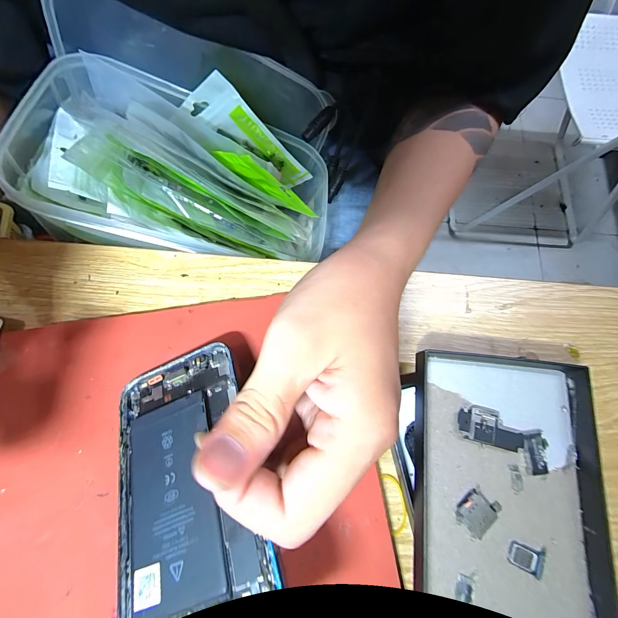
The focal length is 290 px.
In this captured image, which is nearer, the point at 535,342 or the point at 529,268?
the point at 535,342

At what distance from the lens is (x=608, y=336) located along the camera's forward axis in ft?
0.669

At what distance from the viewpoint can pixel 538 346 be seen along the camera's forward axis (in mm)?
200

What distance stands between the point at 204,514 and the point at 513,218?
1393 mm

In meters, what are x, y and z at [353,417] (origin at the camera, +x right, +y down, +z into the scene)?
(0.015, 0.038, 0.102)

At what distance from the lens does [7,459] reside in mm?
163

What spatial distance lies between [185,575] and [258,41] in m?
0.316

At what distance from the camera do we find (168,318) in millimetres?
185

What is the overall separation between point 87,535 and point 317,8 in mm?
344

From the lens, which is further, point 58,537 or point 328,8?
point 328,8

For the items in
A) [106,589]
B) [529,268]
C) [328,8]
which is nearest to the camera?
[106,589]

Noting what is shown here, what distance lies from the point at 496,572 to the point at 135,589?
0.174 meters

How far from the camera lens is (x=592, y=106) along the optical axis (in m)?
0.731

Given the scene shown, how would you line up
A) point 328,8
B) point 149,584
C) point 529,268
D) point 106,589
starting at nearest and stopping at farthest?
point 149,584 < point 106,589 < point 328,8 < point 529,268

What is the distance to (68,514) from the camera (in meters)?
0.158

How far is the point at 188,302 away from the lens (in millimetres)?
195

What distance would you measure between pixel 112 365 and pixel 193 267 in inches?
3.07

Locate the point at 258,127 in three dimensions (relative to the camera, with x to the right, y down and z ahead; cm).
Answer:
(-4.3, -15.5, 25.0)

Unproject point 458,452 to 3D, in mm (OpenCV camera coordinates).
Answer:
(85, 82, 166)

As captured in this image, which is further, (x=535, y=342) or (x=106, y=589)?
(x=535, y=342)

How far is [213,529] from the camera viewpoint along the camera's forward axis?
0.126 metres

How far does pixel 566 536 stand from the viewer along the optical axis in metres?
0.158

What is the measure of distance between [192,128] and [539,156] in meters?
1.440
